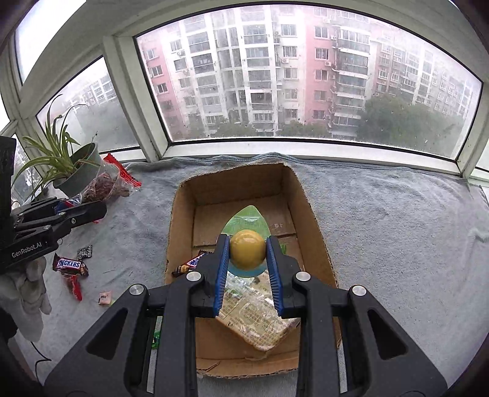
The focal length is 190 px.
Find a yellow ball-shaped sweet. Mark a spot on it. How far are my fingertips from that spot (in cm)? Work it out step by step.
Where the fingertips would meet: pixel (247, 244), depth ≈ 12.9 cm
Yellow ball-shaped sweet: pixel (247, 247), depth ≈ 11.2 cm
Ahead = object depth - fingertip depth = 11.2 - 12.9 = -1.7 cm
Right of the fingertips ≈ 0.0 cm
Down from the fingertips ≈ -0.3 cm
Distance = √(ahead² + right² + down²) = √((-1.7)² + 0.0² + (-0.3)²) = 1.7 cm
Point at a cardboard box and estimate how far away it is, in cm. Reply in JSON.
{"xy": [206, 202], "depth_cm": 31.0}
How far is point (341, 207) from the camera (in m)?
0.28
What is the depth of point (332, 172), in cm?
33.8
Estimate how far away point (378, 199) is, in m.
0.28
